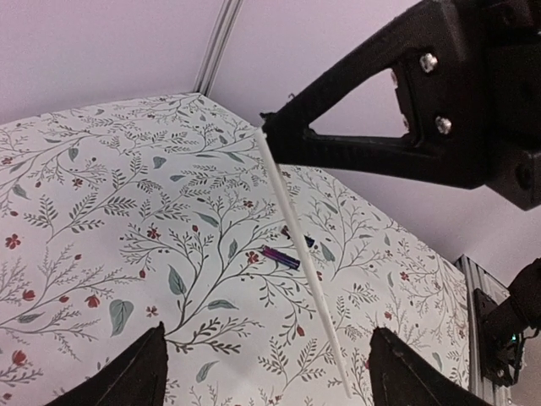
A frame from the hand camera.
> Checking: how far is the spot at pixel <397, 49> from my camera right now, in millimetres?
74 millimetres from the camera.
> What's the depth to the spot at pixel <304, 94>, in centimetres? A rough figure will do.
9 centimetres or so.
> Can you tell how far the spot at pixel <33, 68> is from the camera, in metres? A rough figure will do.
Its depth is about 0.30 metres.
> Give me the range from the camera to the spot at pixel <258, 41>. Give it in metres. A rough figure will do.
About 0.59 metres from the camera.
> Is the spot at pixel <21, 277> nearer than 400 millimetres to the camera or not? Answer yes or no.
yes
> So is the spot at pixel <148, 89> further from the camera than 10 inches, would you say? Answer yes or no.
yes
